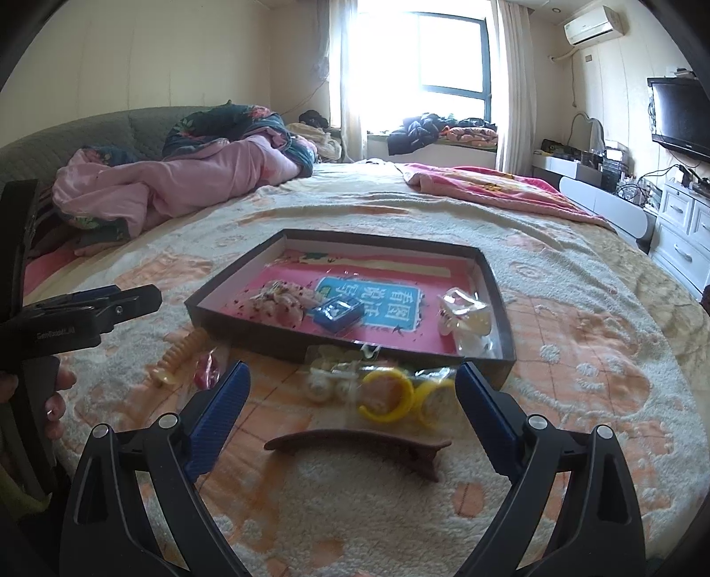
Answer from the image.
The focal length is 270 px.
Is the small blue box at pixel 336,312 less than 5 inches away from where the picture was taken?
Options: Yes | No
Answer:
No
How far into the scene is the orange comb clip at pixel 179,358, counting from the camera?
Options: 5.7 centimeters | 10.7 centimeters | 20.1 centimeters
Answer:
20.1 centimeters
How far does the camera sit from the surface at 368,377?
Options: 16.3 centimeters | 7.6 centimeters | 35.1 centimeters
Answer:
16.3 centimeters
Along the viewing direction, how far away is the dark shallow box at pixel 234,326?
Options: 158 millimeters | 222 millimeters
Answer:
222 millimeters
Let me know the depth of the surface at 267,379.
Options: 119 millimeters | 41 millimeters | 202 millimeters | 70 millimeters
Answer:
202 millimeters
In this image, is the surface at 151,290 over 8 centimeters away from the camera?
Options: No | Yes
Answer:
Yes
